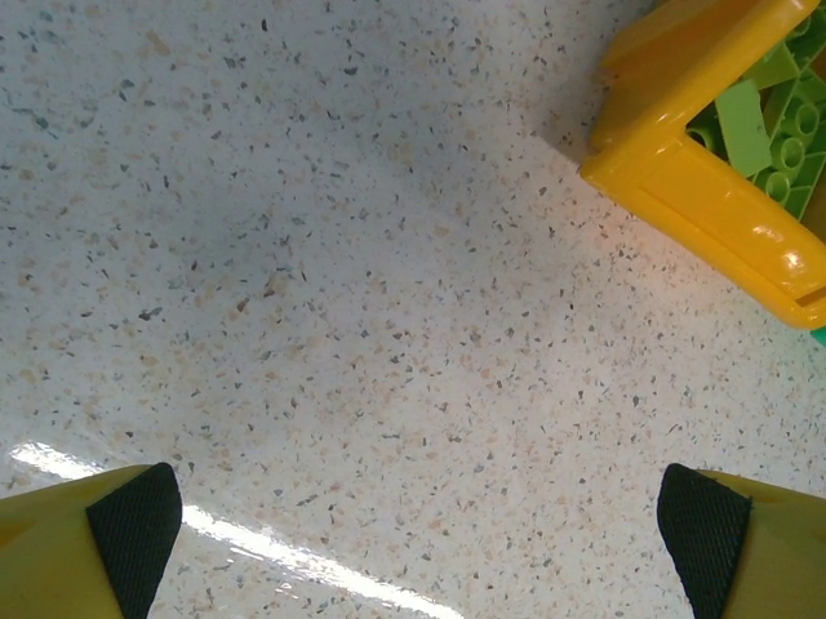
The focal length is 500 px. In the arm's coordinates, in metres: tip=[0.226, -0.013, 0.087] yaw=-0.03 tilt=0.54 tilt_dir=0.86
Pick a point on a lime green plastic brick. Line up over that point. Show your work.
Lime green plastic brick: pixel (746, 141)
Where the gripper would land: (338, 397)
Offset right in the picture ≈ 0.135 m
Offset up in the picture ≈ 0.087 m
Picture right, in the arm's axes = (cos(yaw), sin(yaw)) = (cos(-0.03), sin(-0.03)) = (1.000, -0.030)
Picture up, in the arm's axes = (-sin(yaw), cos(yaw)) = (0.030, 1.000)
Move = offset right * picture right + offset up * picture up = 0.135 * (1.000, -0.030) + 0.087 * (0.030, 1.000) = (0.138, 0.083) m
Target = tip + move = (0.226, -0.013) + (0.138, 0.083) = (0.364, 0.070) m
Length of the move = sqrt(0.138^2 + 0.083^2) = 0.161 m
Lined up before the move (within 0.02 m)? 0.161 >= 0.02, so no
